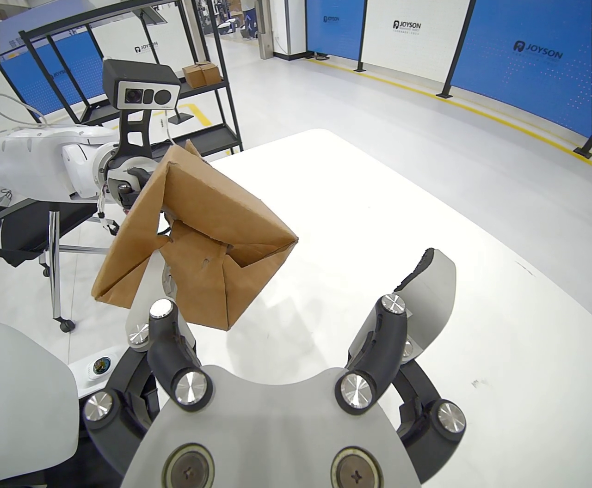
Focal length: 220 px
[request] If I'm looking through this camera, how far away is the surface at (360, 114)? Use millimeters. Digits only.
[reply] 2194
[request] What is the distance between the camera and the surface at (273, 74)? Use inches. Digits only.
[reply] 132.9
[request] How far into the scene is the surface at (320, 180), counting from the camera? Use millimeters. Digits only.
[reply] 528
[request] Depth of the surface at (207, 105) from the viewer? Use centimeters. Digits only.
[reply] 275.8
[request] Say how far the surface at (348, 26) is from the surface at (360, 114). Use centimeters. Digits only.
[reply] 183.3
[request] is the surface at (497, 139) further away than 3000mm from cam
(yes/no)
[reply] No
